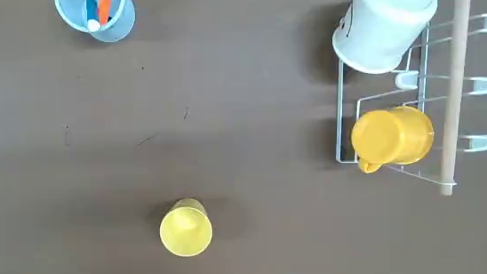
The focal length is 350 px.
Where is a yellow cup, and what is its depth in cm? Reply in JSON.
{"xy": [396, 135], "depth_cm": 39.3}
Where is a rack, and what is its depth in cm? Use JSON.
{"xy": [409, 78], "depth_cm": 39.1}
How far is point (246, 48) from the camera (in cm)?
53.8
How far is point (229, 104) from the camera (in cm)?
55.3
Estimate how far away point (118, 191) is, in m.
0.58
